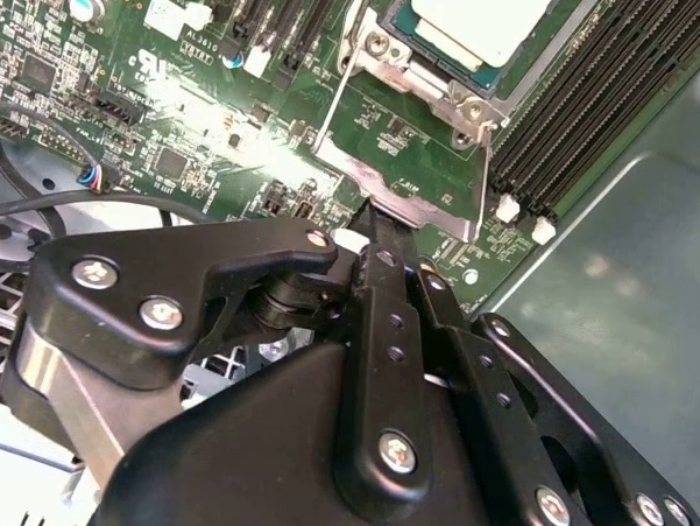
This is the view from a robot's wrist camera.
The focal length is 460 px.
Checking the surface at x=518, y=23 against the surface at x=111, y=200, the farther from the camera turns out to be the surface at x=111, y=200.
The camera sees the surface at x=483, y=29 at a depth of 16.3cm.
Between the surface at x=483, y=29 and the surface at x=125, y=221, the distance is 18.2cm.
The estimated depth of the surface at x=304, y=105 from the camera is 18.5cm.
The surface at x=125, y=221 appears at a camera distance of 22.6cm.
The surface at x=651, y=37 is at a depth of 17.0cm.
